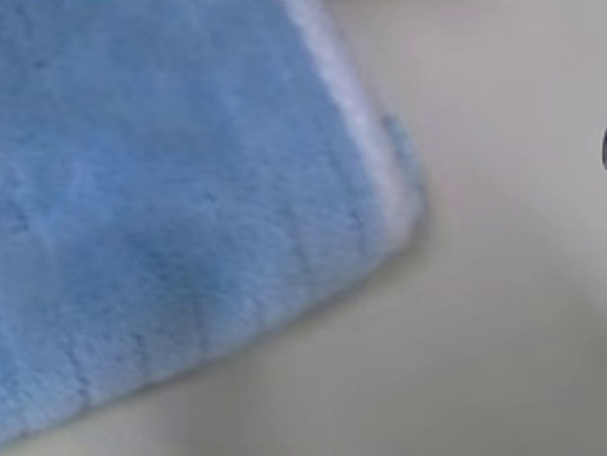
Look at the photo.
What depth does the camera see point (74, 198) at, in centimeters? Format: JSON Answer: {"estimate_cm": 18.3}
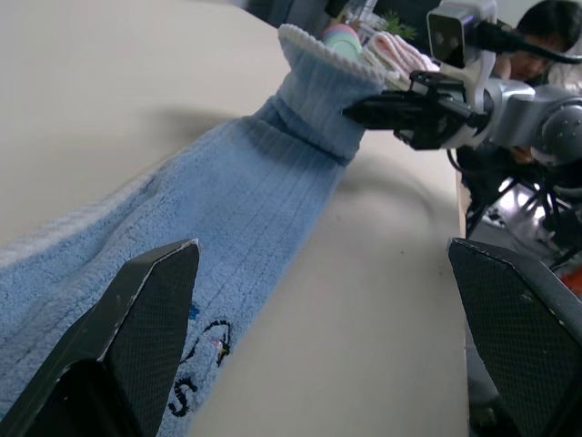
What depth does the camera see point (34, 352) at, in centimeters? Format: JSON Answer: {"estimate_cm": 11.7}
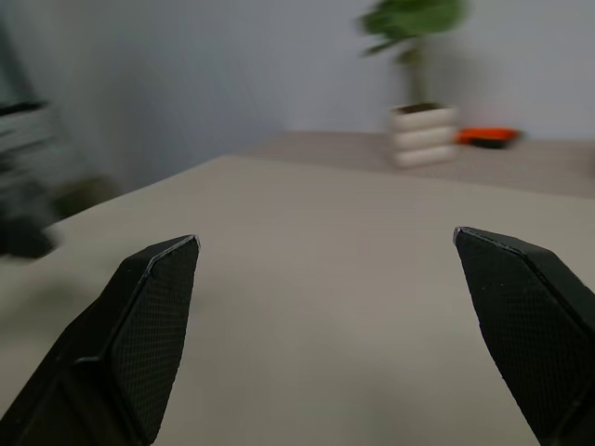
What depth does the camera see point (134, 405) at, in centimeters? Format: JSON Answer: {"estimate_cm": 6.2}
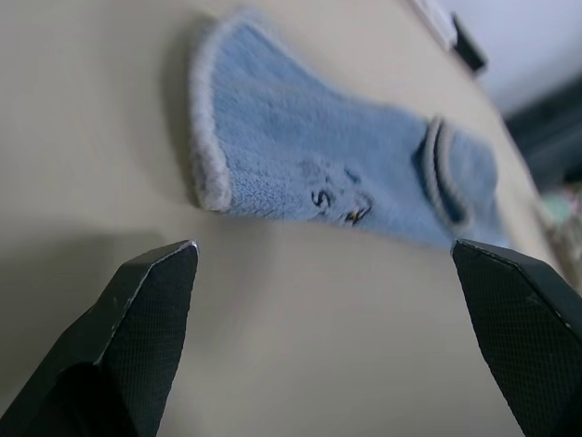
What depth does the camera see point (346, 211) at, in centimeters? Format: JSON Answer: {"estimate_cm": 17.3}
